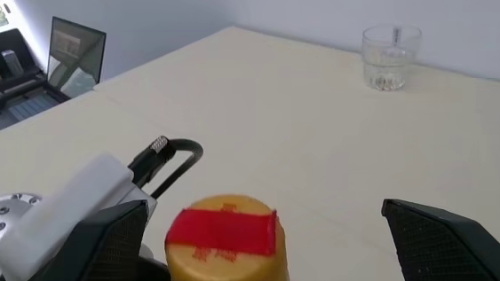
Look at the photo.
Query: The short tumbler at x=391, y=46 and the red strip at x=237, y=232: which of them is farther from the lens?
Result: the short tumbler
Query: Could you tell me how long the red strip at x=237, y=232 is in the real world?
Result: 2.7 cm
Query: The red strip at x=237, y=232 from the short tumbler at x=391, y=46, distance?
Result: 56.7 cm
